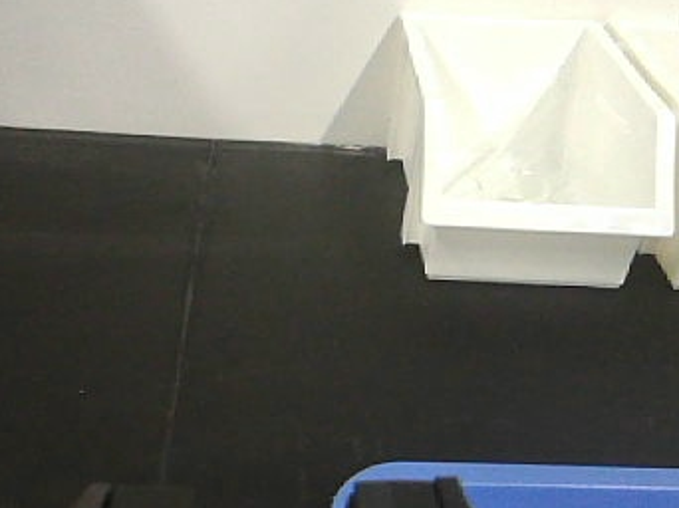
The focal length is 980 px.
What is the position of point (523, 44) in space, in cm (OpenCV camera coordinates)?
(13.9, -15.9, 76.8)

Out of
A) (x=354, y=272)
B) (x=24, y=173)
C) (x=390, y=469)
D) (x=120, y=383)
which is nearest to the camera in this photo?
(x=390, y=469)

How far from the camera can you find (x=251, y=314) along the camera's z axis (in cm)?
58.7

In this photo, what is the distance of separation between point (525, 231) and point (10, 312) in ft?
1.02

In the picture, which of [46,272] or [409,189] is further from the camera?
[409,189]

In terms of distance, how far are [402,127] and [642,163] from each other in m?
0.19

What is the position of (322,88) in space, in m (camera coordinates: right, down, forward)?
(-0.014, -0.131, 0.785)

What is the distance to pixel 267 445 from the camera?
1.599 ft

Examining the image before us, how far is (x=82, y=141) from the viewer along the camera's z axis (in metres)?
0.77

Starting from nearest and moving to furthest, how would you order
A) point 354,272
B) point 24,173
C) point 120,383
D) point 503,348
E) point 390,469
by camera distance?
point 390,469, point 120,383, point 503,348, point 354,272, point 24,173

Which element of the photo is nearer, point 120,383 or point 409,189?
point 120,383

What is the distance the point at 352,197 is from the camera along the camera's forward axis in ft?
2.39

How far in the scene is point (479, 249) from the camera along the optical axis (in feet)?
2.04

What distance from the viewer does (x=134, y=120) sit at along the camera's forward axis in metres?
0.79

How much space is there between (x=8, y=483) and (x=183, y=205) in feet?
0.95

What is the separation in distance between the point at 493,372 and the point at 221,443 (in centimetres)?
16.5

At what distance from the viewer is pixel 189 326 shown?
56.9 cm

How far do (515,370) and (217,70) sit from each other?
1.167 feet

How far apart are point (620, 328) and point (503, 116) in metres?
0.24

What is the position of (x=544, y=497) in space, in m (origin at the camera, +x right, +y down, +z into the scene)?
(0.089, 0.105, 0.428)

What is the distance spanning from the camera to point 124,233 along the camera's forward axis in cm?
65.7

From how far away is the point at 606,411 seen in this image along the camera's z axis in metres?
0.54

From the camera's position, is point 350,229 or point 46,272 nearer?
point 46,272
